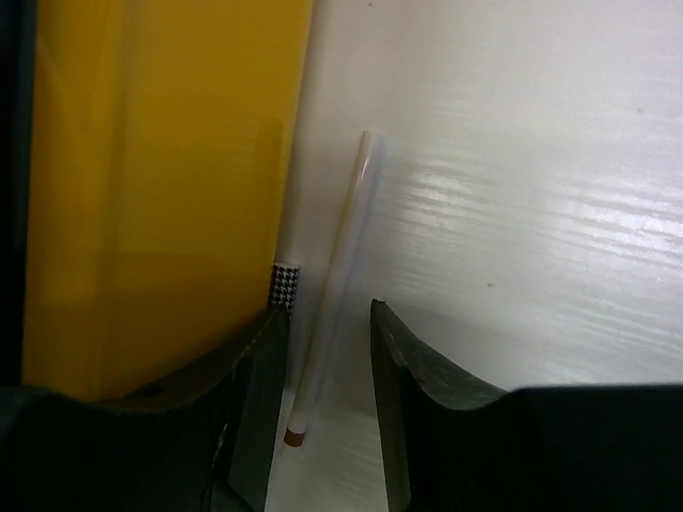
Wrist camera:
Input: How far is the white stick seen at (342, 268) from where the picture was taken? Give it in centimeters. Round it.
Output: 15 cm from the camera.
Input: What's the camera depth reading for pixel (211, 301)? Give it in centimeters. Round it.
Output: Somewhere near 12 cm.
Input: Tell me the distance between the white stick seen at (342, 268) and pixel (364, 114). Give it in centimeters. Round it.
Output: It's about 6 cm.
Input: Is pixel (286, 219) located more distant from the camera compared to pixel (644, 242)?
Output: yes
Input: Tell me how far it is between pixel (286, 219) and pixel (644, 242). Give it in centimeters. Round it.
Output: About 12 cm, straight-line.
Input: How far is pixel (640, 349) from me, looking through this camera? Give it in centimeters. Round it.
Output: 13 cm from the camera.
